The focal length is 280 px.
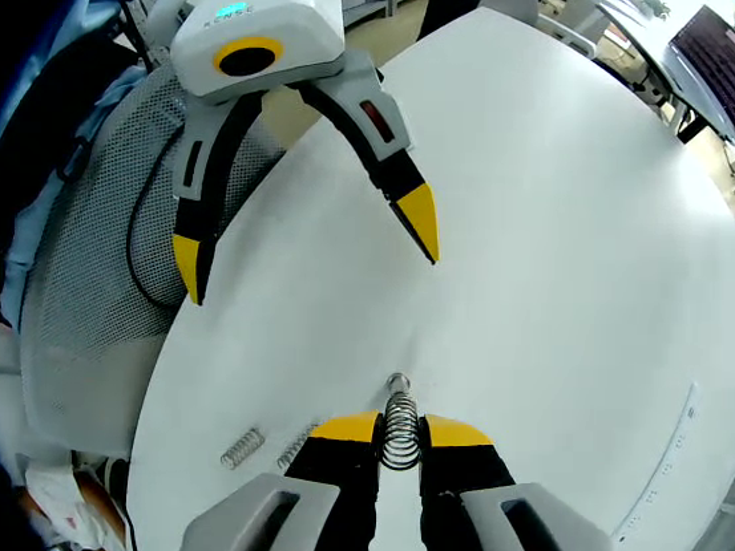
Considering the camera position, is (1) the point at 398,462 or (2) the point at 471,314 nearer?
(1) the point at 398,462

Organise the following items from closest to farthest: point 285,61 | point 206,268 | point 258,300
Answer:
point 285,61
point 206,268
point 258,300

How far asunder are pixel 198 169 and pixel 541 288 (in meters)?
0.263

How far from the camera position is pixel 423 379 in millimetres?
200

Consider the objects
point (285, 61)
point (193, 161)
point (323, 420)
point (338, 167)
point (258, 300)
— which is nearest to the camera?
point (285, 61)

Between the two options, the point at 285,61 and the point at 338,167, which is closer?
the point at 285,61

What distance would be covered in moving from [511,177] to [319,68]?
0.203 metres

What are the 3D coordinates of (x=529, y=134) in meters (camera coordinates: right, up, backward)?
(0.171, 0.155, -0.240)

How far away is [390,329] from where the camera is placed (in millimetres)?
210

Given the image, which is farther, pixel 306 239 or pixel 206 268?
pixel 306 239

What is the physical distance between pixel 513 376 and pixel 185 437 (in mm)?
309

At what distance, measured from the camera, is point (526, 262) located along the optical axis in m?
0.212

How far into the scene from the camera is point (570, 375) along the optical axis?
0.187 m

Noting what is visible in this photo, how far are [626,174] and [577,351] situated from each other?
0.242 meters

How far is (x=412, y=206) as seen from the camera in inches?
5.75

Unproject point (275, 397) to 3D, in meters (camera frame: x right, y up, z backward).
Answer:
(-0.076, -0.098, -0.205)

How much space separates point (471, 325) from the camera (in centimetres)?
20.5

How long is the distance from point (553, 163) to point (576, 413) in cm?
24.9

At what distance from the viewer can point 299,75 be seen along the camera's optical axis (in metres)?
0.104

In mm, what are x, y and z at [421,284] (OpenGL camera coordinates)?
(42, -7, -215)

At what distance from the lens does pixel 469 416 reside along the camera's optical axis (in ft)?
0.622

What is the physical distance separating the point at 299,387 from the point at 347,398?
0.128 feet

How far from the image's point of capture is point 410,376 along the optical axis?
0.201 metres
